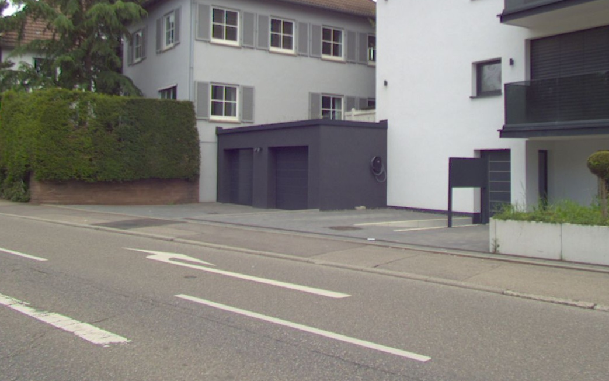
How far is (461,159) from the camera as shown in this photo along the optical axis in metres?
15.8

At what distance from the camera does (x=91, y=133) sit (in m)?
19.1

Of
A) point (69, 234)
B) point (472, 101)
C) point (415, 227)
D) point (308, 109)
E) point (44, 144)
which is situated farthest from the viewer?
point (308, 109)

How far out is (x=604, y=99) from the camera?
1245 cm

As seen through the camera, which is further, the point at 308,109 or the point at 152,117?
the point at 308,109

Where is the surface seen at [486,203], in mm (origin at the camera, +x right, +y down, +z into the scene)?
(4199, 288, 13501)

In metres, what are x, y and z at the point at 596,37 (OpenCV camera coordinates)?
(6.53, -3.32, 12.80)

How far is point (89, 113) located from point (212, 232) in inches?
404

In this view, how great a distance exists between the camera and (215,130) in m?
22.3

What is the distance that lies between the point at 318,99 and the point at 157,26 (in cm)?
747

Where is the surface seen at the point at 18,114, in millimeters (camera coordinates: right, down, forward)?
(-9498, -2437, 19183)

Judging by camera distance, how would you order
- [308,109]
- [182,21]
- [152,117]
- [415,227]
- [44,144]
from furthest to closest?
[308,109], [182,21], [152,117], [44,144], [415,227]

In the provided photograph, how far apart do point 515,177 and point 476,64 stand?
3.21 meters

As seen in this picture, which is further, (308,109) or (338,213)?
(308,109)

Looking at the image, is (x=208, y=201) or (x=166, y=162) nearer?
(x=166, y=162)

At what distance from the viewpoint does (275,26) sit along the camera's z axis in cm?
2627

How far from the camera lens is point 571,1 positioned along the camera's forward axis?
1192cm

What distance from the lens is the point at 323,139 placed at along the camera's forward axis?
16690 mm

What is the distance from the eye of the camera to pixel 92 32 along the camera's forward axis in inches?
905

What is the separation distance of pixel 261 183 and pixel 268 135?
61.0 inches

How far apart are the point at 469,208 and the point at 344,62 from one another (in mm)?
12069

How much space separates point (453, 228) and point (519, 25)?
5.42m

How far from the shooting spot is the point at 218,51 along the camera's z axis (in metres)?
22.2
